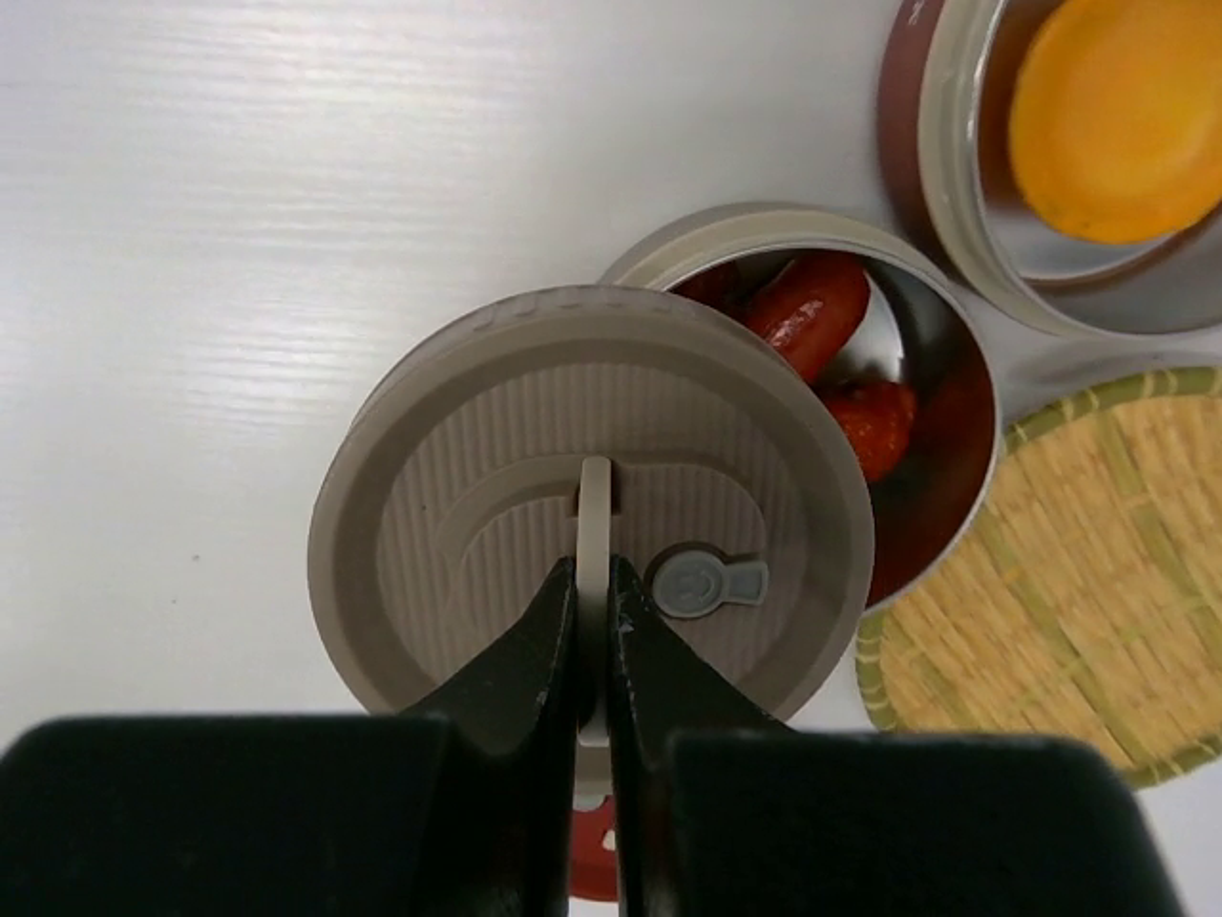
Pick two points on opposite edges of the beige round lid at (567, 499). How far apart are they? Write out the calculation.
Physical size ~ 10.5 cm
Opposite edges: (320, 495), (868, 505)
Size in the image = sqrt((868 - 320)**2 + (505 - 495)**2) = 548 px
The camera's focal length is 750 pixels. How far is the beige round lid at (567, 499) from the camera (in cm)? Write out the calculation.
Distance from the camera = focal length * physical size / size in the image = 750 * 10.5 / 548 = 14.4 cm
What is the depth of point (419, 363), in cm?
13.1
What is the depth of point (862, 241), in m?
0.165
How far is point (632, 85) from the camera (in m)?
0.194
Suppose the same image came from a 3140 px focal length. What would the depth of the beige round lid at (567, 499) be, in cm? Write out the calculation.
Distance from the camera = focal length * physical size / size in the image = 3140 * 10.5 / 548 = 60.2 cm
